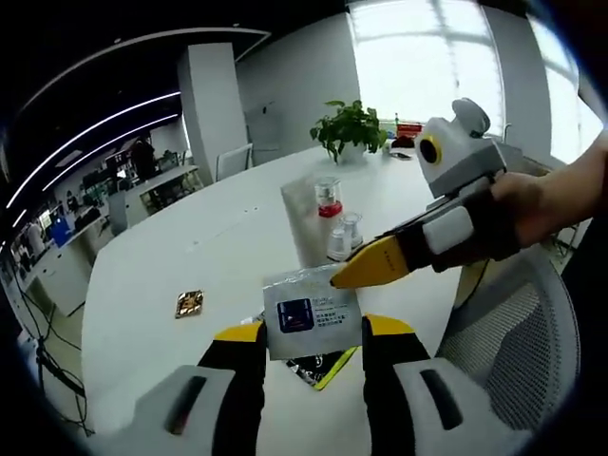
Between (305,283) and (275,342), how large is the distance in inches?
1.79

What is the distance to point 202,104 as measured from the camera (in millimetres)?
2080

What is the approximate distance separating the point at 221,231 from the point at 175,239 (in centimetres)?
18.6

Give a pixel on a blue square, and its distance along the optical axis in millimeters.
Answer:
(312,320), 119 millimeters

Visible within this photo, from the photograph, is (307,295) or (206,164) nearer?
(307,295)

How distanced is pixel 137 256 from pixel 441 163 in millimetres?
803

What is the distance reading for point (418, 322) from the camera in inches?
9.26

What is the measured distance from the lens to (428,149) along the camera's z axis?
141 mm

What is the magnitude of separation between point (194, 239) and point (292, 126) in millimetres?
2820

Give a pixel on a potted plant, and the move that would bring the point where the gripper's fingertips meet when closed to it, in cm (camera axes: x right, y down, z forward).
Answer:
(349, 128), offset (19.2, -51.3, 72.8)

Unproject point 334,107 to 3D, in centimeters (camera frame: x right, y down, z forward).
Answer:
(34.6, -158.0, 231.2)

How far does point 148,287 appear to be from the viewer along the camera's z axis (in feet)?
1.198

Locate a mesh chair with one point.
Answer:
(518, 332)

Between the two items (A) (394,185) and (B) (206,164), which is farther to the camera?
(B) (206,164)

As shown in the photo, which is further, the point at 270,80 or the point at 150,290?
the point at 270,80

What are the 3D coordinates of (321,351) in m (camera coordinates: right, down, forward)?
(0.008, 0.077, 0.107)

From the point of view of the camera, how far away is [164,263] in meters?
0.444

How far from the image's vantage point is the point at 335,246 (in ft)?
0.837

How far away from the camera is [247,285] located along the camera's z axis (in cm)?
35.6

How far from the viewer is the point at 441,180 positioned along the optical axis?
147mm
